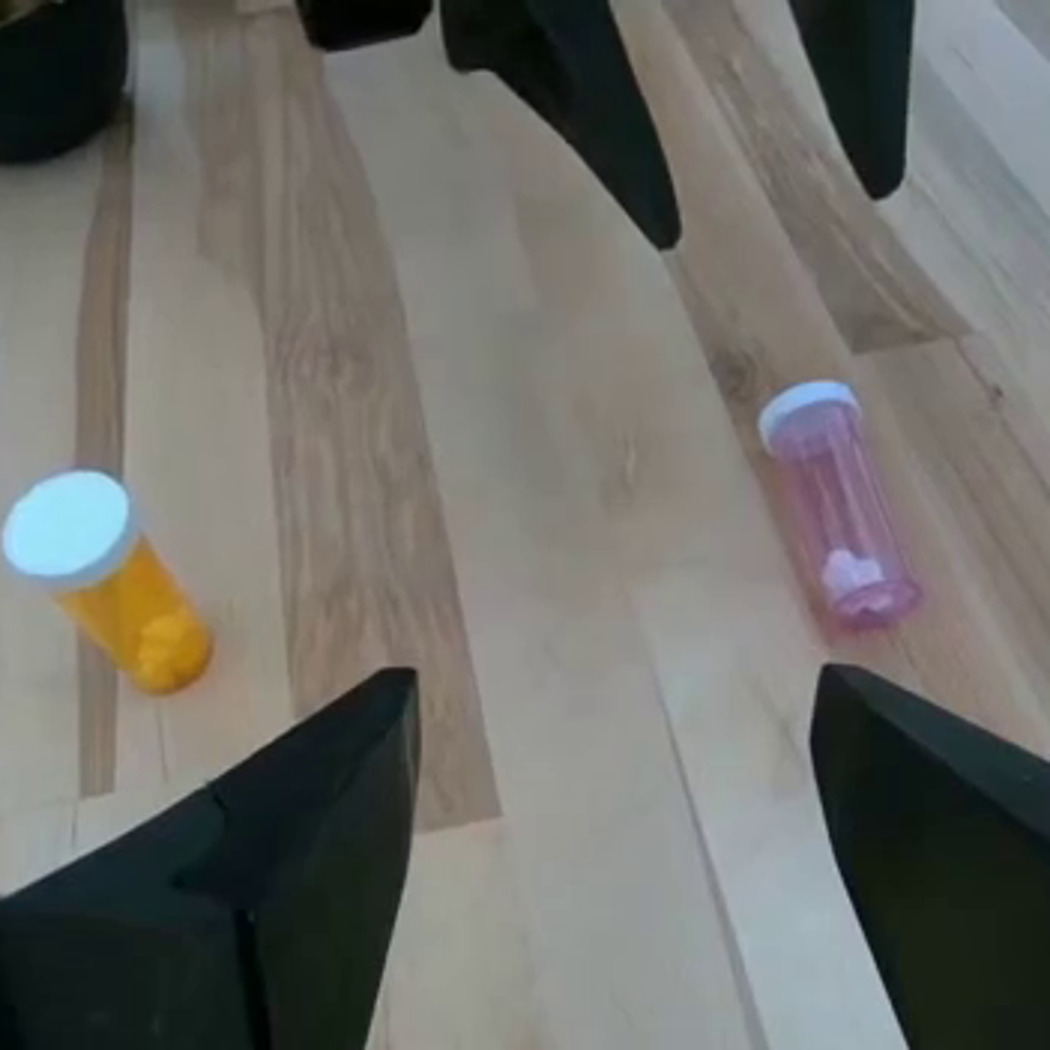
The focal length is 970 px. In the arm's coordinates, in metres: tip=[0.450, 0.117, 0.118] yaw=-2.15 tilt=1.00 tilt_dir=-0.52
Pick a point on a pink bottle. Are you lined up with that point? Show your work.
Pink bottle: at (848, 548)
Going straight down, the gripper lands at: (633, 968)
Offset right in the image ≈ 0.061 m
Offset up in the image ≈ 0.100 m
Image right, in the arm's axes = (cos(yaw), sin(yaw)) = (cos(-2.15), sin(-2.15)) = (-0.547, -0.837)
Image up, in the arm's axes = (-sin(yaw), cos(yaw)) = (0.837, -0.547)
Move = offset right × image right + offset up × image up = 0.061 × (-0.547, -0.837) + 0.100 × (0.837, -0.547) = (0.050, -0.106) m
Target = tip + move = (0.450, 0.117) + (0.050, -0.106) = (0.500, 0.011) m
Distance to move = √(0.050² + (-0.106)²) = 0.117 m
Lined up (within 0.02 m)? 0.117 ≥ 0.02, so no
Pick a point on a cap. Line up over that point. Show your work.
Cap: at (70, 536)
Going straight down, the gripper lands at: (633, 968)
Offset right in the image ≈ -0.111 m
Offset up in the image ≈ 0.069 m
Image right, in the arm's axes = (cos(yaw), sin(yaw)) = (cos(-2.15), sin(-2.15)) = (-0.547, -0.837)
Image up, in the arm's axes = (-sin(yaw), cos(yaw)) = (0.837, -0.547)
Move = offset right × image right + offset up × image up = -0.111 × (-0.547, -0.837) + 0.069 × (0.837, -0.547) = (0.118, 0.055) m
Target = tip + move = (0.450, 0.117) + (0.118, 0.055) = (0.568, 0.172) m
Distance to move = √(0.118² + 0.055²) = 0.130 m
Lined up already (within 0.02 m)? 0.130 ≥ 0.02, so no
